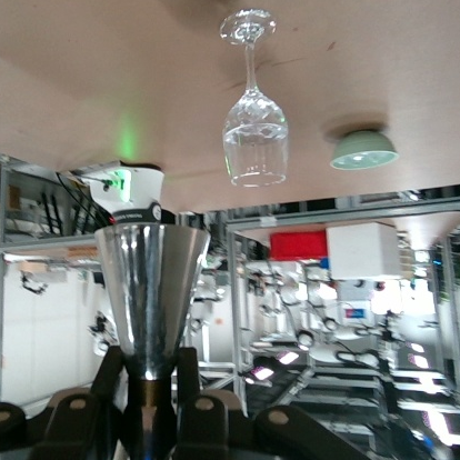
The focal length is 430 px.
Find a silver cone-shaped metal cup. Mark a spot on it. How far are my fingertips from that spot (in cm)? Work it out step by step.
Where the fingertips would meet: pixel (150, 387), depth: about 16.4 cm
Silver cone-shaped metal cup: pixel (150, 261), depth: about 14.1 cm
Ahead = object depth - fingertip depth = 14.1 - 16.4 = -2.3 cm
Right of the fingertips: about 0.1 cm
Down from the fingertips: about -5.0 cm
Total distance = sqrt(ahead^2 + right^2 + down^2) = sqrt((-2.3)^2 + 0.1^2 + (-5.0)^2) = 5.5 cm
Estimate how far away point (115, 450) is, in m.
0.133
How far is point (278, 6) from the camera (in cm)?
49.2
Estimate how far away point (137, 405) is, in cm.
13.9
